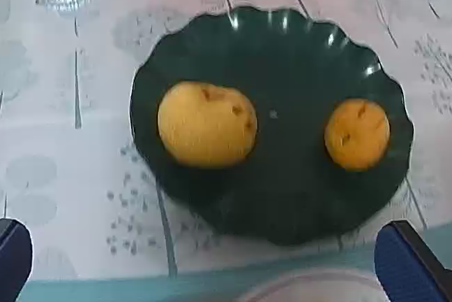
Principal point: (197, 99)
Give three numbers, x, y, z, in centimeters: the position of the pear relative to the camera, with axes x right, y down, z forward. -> [0.6, 1.4, 29.5]
